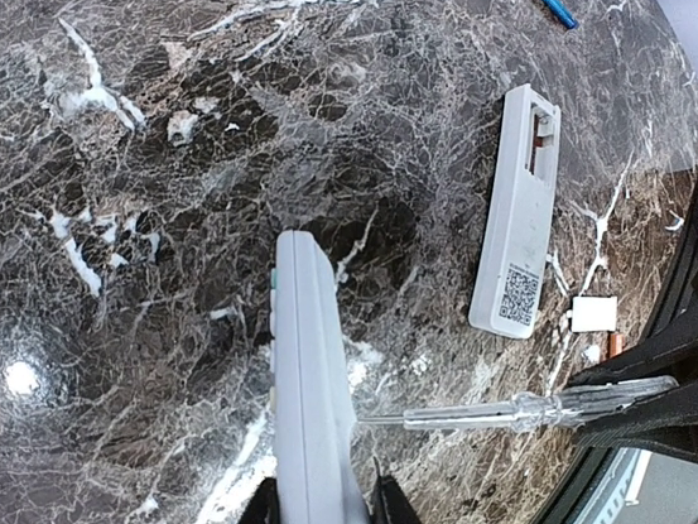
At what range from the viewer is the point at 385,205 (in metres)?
0.211

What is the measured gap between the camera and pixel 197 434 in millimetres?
168

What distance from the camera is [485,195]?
0.783ft

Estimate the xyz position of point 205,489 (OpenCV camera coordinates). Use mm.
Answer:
(-63, 102, 168)

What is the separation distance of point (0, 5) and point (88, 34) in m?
0.054

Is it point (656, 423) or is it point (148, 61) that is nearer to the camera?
point (656, 423)

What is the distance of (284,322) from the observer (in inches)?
4.46

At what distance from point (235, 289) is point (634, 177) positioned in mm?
342

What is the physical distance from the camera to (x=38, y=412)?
140 mm

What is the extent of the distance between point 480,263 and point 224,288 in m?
0.139

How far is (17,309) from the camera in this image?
139 millimetres

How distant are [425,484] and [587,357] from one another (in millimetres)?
155

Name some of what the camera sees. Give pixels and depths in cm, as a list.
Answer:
- white remote [311,414]: 9.1 cm
- loose blue battery [557,8]: 28.0 cm

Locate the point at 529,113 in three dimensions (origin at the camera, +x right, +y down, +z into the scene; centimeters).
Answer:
(10.8, -8.8, 23.2)

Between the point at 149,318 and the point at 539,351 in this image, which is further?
the point at 539,351

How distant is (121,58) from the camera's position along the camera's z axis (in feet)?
0.522

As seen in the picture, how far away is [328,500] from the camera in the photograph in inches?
3.02
